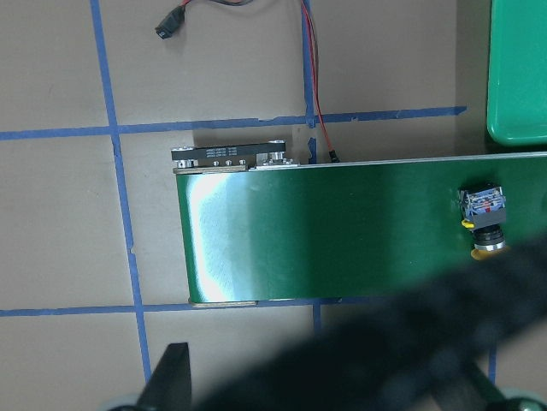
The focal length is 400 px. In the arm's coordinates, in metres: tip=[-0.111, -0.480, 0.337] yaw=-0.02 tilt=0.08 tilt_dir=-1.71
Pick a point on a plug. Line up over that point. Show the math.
Plug: at (173, 20)
Going straight down, the gripper lands at: (291, 211)
Offset right in the image ≈ -0.126 m
Offset up in the image ≈ 0.208 m
Image right, in the arm's axes = (cos(yaw), sin(yaw)) = (cos(-0.02), sin(-0.02)) = (1.000, -0.020)
Image up, in the arm's axes = (-sin(yaw), cos(yaw)) = (0.020, 1.000)
Move = offset right * image right + offset up * image up = -0.126 * (1.000, -0.020) + 0.208 * (0.020, 1.000) = (-0.122, 0.211) m
Target = tip + move = (-0.111, -0.480) + (-0.122, 0.211) = (-0.233, -0.269) m
Distance to move = sqrt((-0.122)^2 + 0.211^2) = 0.244 m
Lined up to begin with (within 0.02 m)? 0.244 >= 0.02, so no
